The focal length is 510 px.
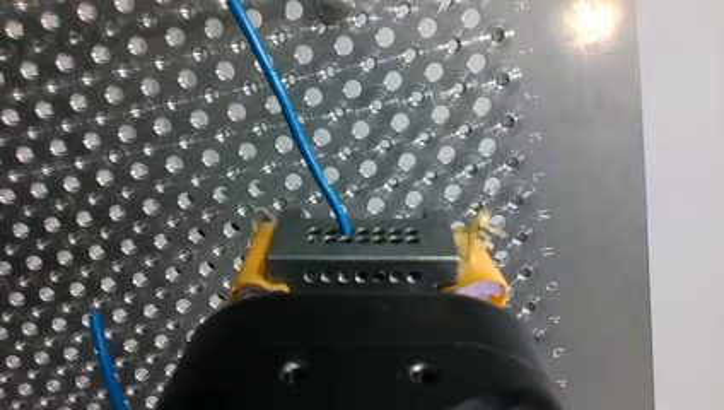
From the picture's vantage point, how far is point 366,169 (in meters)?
0.261

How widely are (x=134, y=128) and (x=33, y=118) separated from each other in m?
0.055

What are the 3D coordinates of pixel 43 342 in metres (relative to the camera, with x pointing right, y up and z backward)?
(-0.192, -0.080, -0.311)

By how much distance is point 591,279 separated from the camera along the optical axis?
27.0 centimetres

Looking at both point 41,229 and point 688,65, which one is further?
point 41,229

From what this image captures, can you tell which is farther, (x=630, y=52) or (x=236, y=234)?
(x=236, y=234)

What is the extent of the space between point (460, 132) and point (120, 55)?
17.3 centimetres

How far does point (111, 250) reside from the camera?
0.287 metres

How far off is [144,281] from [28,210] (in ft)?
0.240

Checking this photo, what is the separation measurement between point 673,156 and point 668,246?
0.162 feet

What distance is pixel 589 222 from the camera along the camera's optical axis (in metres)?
0.261

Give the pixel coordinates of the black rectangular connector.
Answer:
(357,246)

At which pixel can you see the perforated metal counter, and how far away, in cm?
(128,154), 27.0 cm

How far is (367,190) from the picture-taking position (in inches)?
10.42

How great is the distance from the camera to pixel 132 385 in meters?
0.314

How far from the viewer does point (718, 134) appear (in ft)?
0.838

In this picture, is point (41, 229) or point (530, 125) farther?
point (41, 229)

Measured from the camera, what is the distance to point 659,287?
281 mm

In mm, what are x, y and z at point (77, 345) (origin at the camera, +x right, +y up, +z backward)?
(-170, -81, -309)
